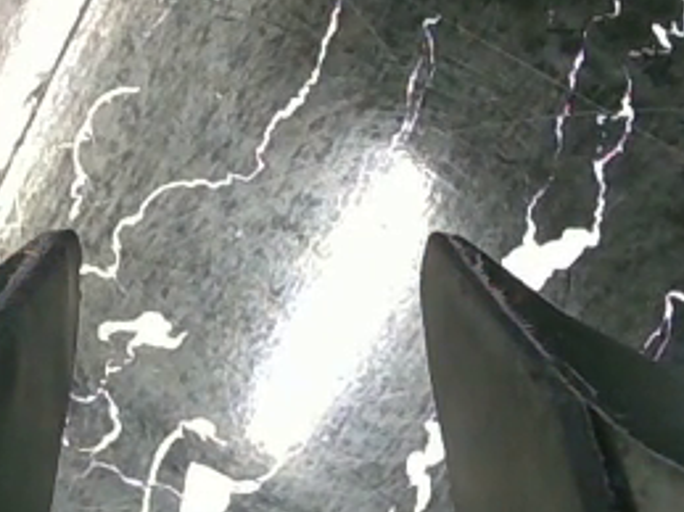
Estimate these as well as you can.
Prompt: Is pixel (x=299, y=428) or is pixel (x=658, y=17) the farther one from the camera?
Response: Pixel (x=299, y=428).

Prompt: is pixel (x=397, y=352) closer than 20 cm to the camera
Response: No.

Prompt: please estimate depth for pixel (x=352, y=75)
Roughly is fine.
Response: About 24 cm.

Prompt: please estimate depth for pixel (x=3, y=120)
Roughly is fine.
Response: About 26 cm.

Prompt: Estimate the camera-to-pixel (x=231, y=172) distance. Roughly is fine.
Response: About 26 cm.

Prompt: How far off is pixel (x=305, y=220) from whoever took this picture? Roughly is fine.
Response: About 26 cm.

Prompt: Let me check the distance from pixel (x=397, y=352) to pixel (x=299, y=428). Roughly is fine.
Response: About 3 cm.

